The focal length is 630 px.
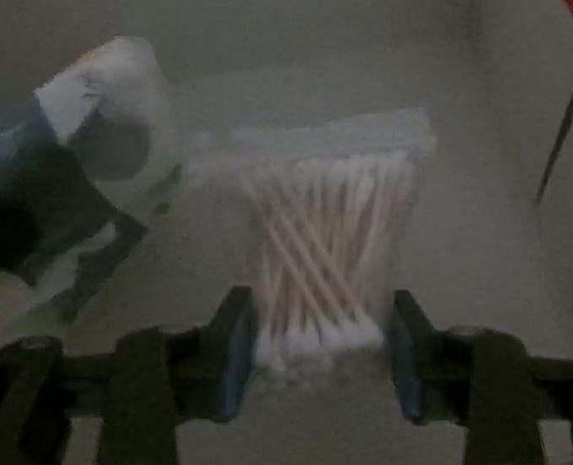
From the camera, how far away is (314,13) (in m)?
0.27

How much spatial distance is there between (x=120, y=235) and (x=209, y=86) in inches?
4.25

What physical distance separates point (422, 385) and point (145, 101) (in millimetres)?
129

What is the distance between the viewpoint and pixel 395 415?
0.697 ft

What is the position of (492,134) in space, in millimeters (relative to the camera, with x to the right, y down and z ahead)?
(88, -41, 259)

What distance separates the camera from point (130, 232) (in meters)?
0.21

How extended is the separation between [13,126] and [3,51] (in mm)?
125

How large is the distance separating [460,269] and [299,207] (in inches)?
4.14

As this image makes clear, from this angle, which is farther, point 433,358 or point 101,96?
point 101,96

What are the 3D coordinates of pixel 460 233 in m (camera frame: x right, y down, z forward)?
(0.068, 0.001, 0.242)

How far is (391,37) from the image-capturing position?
0.929 ft

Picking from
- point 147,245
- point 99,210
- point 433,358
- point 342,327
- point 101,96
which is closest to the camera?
point 433,358

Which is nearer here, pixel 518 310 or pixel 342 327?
pixel 342 327

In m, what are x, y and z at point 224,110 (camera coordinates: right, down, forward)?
(-0.028, -0.055, 0.283)

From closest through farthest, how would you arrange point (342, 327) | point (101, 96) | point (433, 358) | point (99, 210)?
1. point (433, 358)
2. point (342, 327)
3. point (101, 96)
4. point (99, 210)

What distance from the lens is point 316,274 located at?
0.14 meters

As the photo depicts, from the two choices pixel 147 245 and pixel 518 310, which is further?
pixel 147 245

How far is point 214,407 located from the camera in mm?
98

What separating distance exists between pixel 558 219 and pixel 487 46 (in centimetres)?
9.0

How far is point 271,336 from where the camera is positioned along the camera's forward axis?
13.6 cm

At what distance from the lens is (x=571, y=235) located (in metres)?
0.20

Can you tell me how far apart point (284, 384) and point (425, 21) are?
0.20 metres

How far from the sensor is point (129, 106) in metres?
0.18
